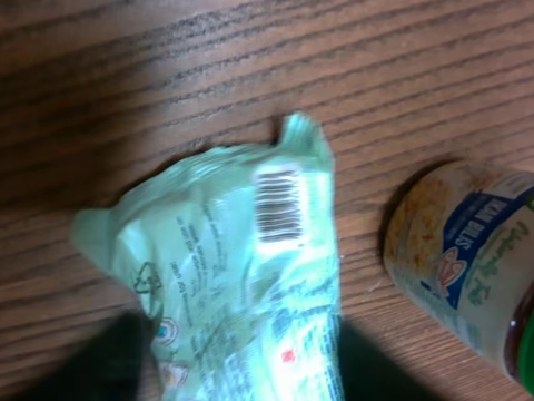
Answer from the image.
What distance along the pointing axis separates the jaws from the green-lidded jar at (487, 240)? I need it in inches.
About 1.0 inches.
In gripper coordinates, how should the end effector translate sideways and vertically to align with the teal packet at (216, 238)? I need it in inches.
0.2 inches to the left / 0.9 inches up.
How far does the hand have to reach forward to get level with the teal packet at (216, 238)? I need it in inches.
About 0.4 inches.
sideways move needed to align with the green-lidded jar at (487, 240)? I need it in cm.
8.1 centimetres to the right.
